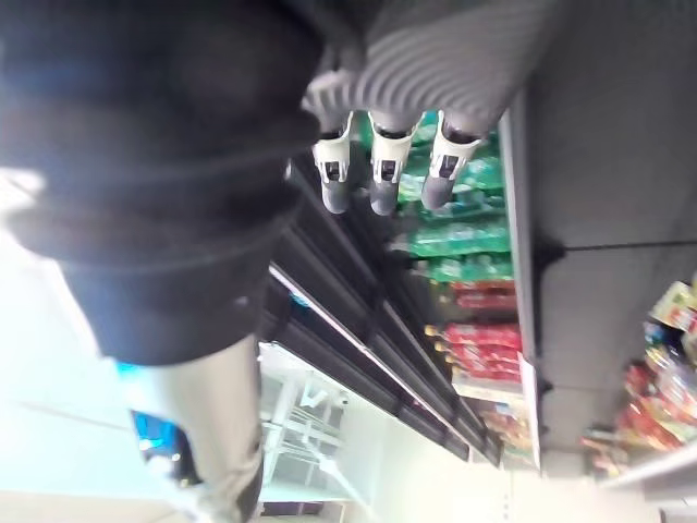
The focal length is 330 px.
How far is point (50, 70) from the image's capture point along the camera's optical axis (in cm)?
7.6

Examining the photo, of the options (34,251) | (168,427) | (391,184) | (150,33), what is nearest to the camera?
(150,33)

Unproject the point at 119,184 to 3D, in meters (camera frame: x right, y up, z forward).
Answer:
(-0.060, 0.024, 0.090)

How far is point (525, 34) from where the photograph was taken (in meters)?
0.11

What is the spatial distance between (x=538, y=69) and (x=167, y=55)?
53.2 cm

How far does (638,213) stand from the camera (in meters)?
0.60

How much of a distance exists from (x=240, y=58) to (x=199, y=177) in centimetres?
3.3

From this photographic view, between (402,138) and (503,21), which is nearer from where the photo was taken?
(503,21)

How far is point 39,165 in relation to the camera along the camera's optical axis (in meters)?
0.09

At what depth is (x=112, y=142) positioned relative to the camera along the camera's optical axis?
3.31 inches

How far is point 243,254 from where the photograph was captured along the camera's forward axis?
0.12 meters

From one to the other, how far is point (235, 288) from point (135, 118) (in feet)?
0.23

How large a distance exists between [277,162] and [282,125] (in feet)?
0.04

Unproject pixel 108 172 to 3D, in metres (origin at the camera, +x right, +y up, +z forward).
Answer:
(-0.061, 0.027, 0.088)

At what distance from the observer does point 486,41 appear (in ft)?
0.37

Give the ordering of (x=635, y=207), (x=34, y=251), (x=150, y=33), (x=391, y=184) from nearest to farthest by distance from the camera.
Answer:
(x=150, y=33), (x=34, y=251), (x=391, y=184), (x=635, y=207)

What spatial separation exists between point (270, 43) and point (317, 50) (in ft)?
0.07

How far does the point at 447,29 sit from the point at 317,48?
43 millimetres

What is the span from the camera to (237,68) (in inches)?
3.53

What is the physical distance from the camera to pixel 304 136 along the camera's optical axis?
11.5cm

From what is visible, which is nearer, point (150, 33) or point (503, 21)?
point (150, 33)

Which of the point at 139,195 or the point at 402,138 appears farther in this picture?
the point at 402,138

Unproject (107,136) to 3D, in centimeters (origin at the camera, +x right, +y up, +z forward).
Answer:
(-5.8, 3.5, 8.3)
